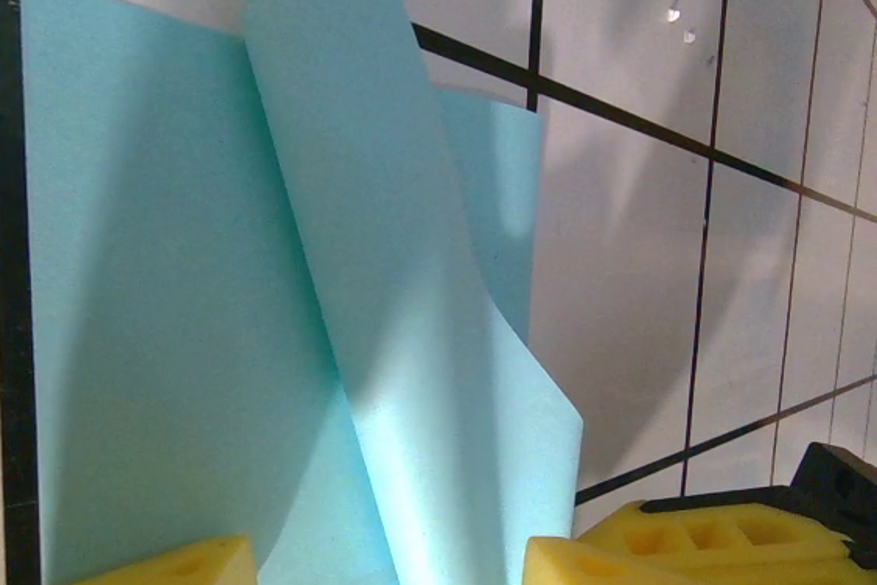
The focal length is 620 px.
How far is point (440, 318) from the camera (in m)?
0.100
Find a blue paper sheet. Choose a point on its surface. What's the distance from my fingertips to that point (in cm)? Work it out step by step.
Where the fingertips would meet: pixel (385, 565), depth ≈ 9.4 cm
Blue paper sheet: pixel (195, 419), depth ≈ 8.9 cm
Forward = object depth - fingertip depth = 8.9 - 9.4 = -0.5 cm
Right of the fingertips ≈ -2.8 cm
Down from the fingertips ≈ -2.3 cm
Total distance = √(forward² + right² + down²) = √((-0.5)² + (-2.8)² + (-2.3)²) = 3.7 cm
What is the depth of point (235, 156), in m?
0.089
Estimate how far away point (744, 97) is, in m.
0.211
